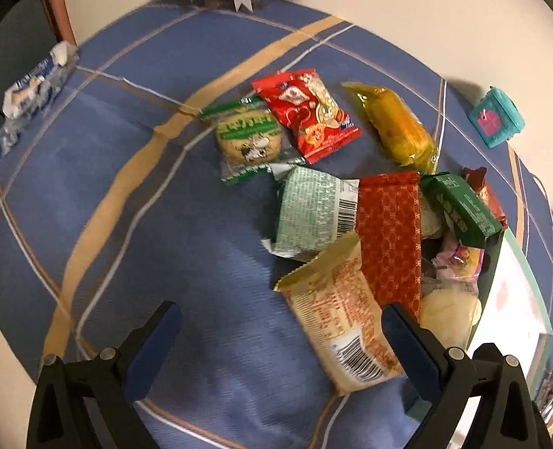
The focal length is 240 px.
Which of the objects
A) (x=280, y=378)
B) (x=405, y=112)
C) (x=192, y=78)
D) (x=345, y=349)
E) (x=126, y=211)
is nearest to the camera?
(x=345, y=349)

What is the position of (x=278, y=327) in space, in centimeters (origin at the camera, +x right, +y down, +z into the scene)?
(0.1, 6.9, 14.7)

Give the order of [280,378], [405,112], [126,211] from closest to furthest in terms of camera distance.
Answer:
[280,378], [126,211], [405,112]

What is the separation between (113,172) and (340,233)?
188mm

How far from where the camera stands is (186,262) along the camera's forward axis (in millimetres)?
152

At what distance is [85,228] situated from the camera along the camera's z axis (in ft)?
0.481

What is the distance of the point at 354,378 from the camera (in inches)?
4.24

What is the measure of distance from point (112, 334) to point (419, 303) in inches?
8.51

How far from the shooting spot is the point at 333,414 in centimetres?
12.9

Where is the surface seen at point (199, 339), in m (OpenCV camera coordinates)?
(-0.051, 0.075, 0.137)

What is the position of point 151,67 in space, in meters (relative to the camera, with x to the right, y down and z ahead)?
(-0.150, -0.191, 0.209)

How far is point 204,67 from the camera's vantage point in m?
0.214

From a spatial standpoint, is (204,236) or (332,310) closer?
(332,310)

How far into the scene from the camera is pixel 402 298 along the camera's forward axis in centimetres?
13.4

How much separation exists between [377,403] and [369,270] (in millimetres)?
111

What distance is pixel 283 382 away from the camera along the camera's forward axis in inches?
5.30

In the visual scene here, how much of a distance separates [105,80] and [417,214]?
367 millimetres

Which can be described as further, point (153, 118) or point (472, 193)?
point (153, 118)

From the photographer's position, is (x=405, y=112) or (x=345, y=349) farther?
(x=405, y=112)

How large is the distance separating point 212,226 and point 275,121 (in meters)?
0.094

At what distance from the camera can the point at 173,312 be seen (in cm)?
9.1

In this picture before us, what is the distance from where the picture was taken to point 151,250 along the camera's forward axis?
150 mm

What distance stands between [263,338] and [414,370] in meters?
0.102
